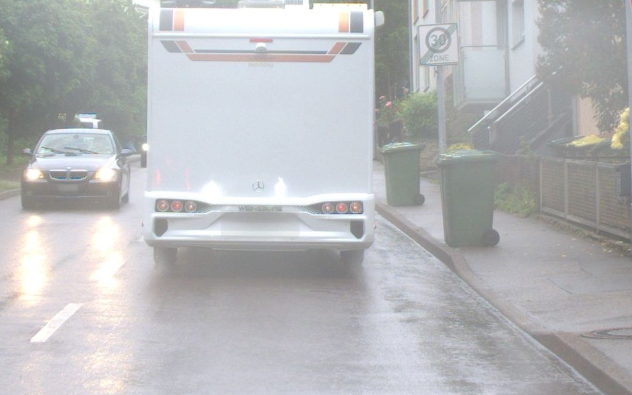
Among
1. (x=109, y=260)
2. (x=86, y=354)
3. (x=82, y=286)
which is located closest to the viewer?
(x=86, y=354)

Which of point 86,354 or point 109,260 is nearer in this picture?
point 86,354

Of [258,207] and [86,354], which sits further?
[258,207]

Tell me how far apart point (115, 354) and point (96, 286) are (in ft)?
17.4

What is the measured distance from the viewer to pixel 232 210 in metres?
19.3

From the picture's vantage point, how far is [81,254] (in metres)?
23.3

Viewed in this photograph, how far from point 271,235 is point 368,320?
1.23m

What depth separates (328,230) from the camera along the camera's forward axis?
63.5 ft

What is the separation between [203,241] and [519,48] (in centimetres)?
3037

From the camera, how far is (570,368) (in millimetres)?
12573

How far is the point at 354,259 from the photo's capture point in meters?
19.9

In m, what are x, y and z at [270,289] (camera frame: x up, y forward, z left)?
(-0.86, 19.23, 0.43)

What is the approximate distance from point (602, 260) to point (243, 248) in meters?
4.06

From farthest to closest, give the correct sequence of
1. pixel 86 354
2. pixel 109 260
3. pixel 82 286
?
pixel 109 260 > pixel 82 286 > pixel 86 354

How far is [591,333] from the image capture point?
14003mm

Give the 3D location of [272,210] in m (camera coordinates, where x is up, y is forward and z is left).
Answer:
(-0.12, 19.29, 0.40)

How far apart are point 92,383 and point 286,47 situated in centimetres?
779

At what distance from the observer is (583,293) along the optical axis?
709 inches

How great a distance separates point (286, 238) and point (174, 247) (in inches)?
41.5

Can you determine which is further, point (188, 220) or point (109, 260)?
point (109, 260)

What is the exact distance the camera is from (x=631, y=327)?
14428 millimetres

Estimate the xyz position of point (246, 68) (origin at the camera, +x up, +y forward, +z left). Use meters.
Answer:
(1.21, 19.34, 0.66)

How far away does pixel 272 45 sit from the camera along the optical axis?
762 inches
